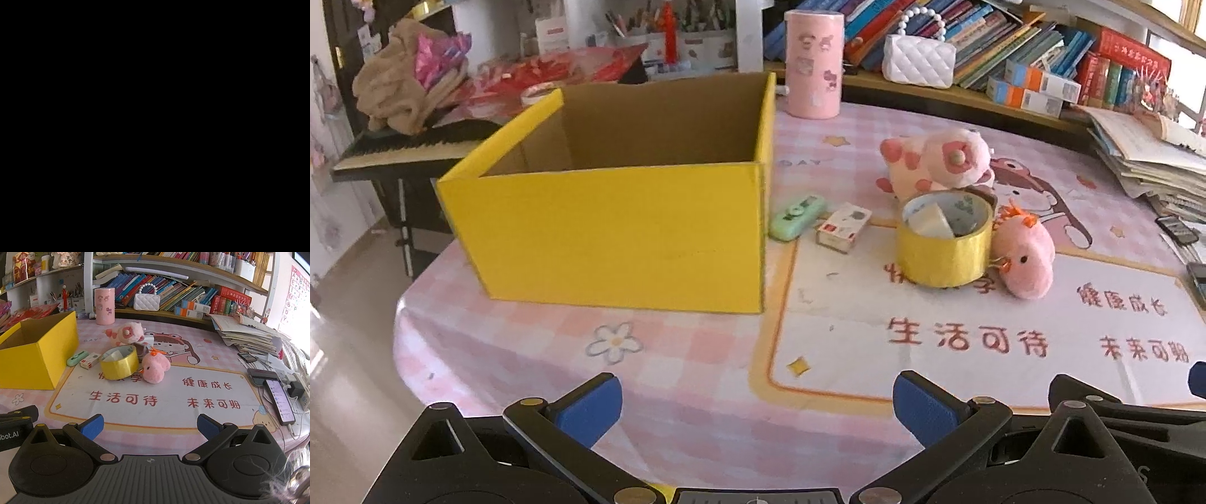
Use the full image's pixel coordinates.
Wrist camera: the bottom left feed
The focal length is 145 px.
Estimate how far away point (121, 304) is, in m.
0.675
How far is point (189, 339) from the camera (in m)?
0.532
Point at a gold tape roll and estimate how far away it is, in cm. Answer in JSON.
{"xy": [120, 365], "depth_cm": 29.1}
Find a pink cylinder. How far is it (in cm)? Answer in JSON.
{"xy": [104, 307], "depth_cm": 52.5}
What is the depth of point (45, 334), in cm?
22.2
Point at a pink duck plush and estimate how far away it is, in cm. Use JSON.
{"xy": [155, 368], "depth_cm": 30.2}
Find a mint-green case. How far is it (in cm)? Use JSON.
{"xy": [77, 358], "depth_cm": 34.8}
